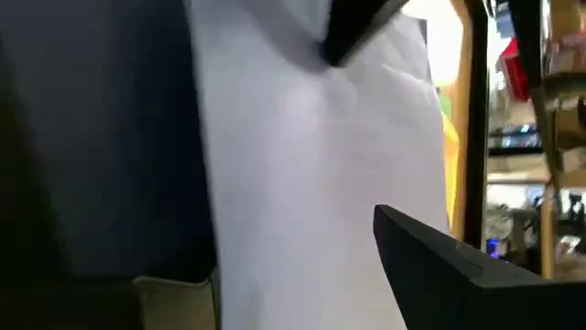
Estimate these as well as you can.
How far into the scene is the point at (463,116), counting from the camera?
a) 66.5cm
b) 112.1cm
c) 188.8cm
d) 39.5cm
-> d
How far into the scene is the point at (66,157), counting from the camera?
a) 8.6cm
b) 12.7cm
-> a
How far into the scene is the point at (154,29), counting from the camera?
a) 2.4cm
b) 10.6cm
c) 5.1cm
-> b
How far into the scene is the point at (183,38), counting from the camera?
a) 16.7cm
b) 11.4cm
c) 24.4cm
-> b
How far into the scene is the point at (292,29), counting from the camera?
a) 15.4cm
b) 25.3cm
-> a
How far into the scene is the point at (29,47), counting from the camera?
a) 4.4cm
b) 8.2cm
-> b
